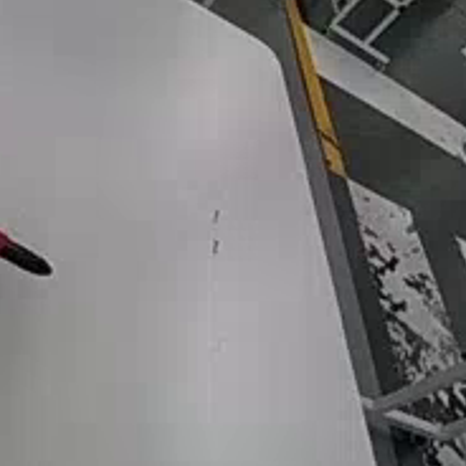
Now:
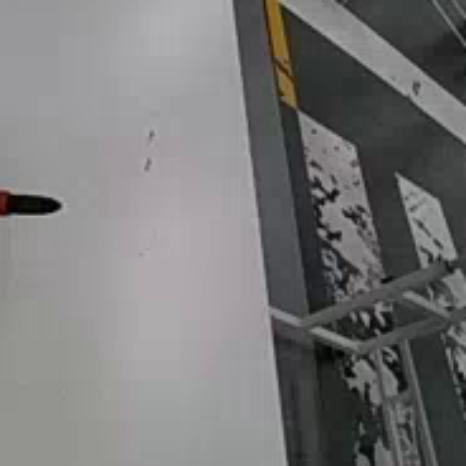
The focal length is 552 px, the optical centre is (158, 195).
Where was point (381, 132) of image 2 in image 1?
[436, 196]
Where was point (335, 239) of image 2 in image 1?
[400, 310]
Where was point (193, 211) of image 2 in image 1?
[267, 294]
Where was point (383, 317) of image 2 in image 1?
[463, 396]
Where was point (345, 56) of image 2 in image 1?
[389, 121]
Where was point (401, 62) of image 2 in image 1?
[447, 123]
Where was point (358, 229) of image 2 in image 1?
[423, 298]
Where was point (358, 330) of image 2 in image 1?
[438, 412]
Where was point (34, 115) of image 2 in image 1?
[95, 201]
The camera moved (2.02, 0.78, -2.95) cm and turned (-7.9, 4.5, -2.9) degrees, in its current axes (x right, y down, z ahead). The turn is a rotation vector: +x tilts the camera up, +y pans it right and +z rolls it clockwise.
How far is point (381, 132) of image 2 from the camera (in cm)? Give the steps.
Same point in image 1: (436, 196)
Lens distortion: small
Without the rotation = (436, 196) rotated by (7.9, -4.5, 2.9) degrees = (387, 133)
Shift in x = 387 − 381 = 6 px, too small to triangulate
Estimated depth ≈ 289.9 cm
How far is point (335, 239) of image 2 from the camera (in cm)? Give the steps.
Same point in image 1: (400, 310)
Lens distortion: small
Without the rotation = (400, 310) rotated by (7.9, -4.5, 2.9) degrees = (342, 240)
Shift in x = 342 − 335 = 7 px, too small to triangulate
Estimated depth ≈ 210.8 cm
